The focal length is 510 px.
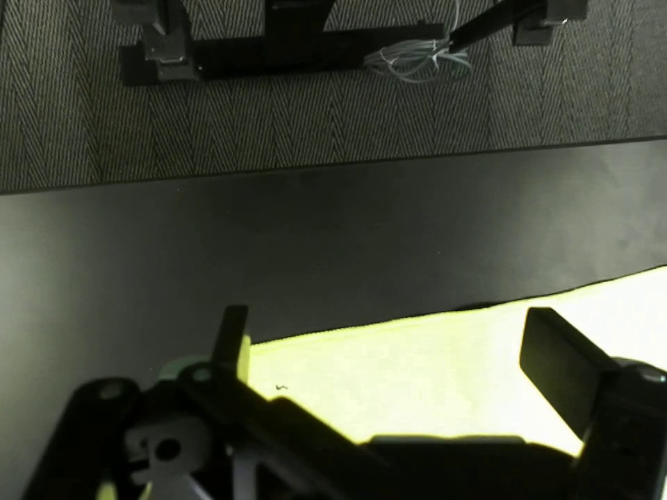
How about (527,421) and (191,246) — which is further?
(527,421)

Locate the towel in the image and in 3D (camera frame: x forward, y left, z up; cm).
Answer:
(386, 382), at (38.9, -3.9, -10.0)

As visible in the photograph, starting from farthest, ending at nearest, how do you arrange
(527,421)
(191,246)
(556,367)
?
1. (527,421)
2. (191,246)
3. (556,367)

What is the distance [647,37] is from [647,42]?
1.1cm

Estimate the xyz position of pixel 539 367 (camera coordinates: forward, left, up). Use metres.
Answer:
(0.154, -0.060, -0.034)

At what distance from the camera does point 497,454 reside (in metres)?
0.095

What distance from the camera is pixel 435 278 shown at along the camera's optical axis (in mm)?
379

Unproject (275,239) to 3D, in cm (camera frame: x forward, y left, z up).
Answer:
(36.2, 4.2, 0.8)

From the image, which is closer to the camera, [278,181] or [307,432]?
[307,432]

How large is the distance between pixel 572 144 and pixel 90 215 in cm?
34.1

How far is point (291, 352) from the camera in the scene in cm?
37.6

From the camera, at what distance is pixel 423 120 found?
3.741ft

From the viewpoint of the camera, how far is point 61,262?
347 millimetres

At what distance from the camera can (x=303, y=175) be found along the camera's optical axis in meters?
0.356

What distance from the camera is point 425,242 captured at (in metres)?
0.373

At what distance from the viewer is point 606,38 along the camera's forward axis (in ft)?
3.767

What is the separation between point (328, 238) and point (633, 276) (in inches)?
8.97

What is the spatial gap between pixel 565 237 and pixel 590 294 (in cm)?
4.9
